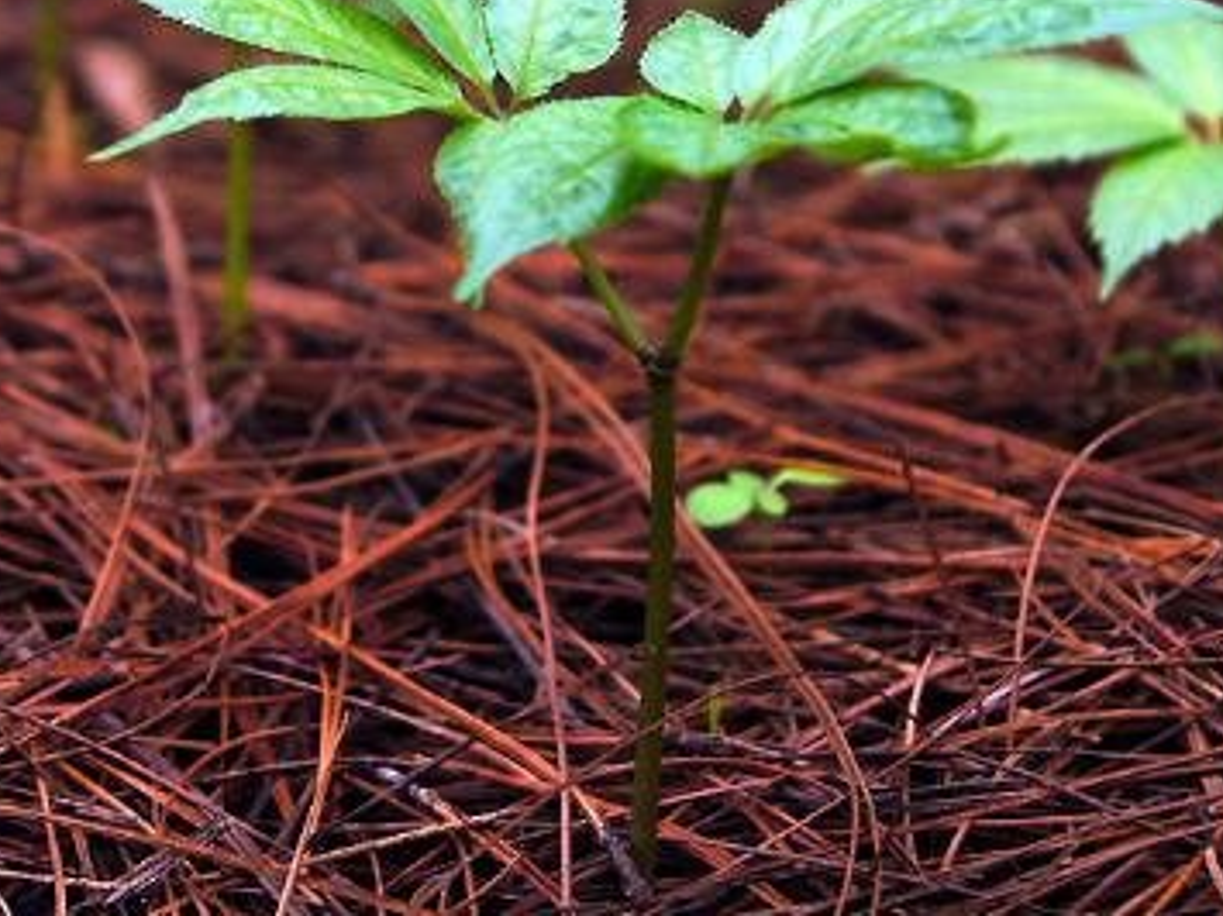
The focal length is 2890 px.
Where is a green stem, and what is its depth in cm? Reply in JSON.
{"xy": [659, 501], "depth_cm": 38.3}
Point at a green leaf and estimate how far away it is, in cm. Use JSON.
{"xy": [942, 12], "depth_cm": 36.5}
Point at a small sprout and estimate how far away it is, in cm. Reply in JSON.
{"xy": [611, 142], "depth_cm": 36.0}
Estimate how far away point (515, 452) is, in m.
0.50
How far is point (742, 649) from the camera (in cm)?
44.4
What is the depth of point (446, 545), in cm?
47.6
